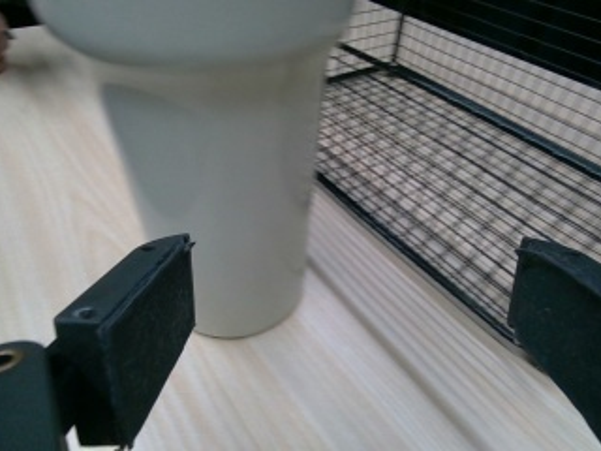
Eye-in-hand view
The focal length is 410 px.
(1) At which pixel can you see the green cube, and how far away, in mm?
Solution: I can't find the green cube in this picture.
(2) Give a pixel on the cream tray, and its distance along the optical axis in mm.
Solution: I don't see the cream tray anywhere in the frame.
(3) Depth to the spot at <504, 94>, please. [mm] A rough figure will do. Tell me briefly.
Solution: Relative to the camera, the spot at <504, 94> sits at a depth of 431 millimetres.
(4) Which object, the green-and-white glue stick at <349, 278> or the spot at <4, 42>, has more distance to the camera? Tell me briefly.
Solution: I'd need a view that shows the green-and-white glue stick, and this one doesn't.
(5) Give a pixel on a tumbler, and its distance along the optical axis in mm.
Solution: <215, 177>, 139 millimetres
